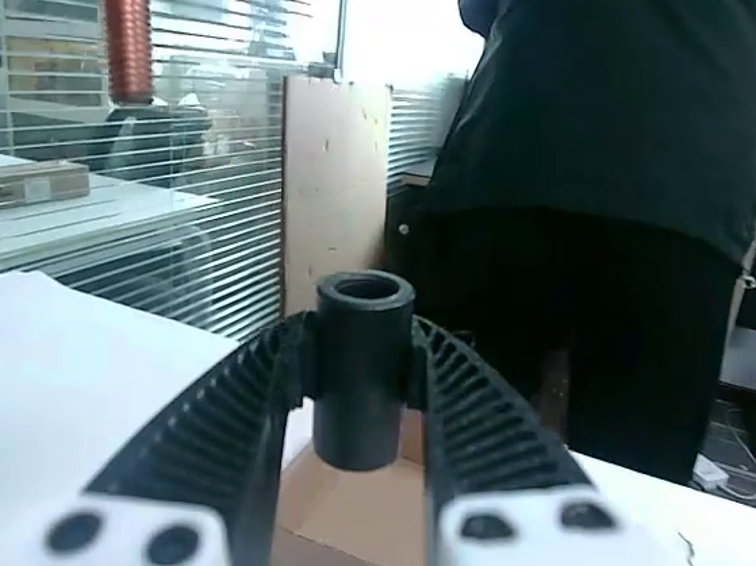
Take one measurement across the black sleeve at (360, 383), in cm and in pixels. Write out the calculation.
Real size ≈ 4.6 cm
Opposite edges: (359, 471), (362, 272)
Apparent size = √((362 − 359)² + (471 − 272)²) = 199 px
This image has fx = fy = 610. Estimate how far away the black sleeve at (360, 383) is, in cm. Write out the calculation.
Depth = focal length × real size ÷ apparent size = 610 × 4.6 ÷ 199 = 14.1 cm
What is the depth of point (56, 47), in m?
0.804
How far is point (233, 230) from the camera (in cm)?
112.7
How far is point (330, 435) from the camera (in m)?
0.139
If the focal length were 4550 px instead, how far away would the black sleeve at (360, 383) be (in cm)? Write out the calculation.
Depth = focal length × real size ÷ apparent size = 4550 × 4.6 ÷ 199 = 105.2 cm
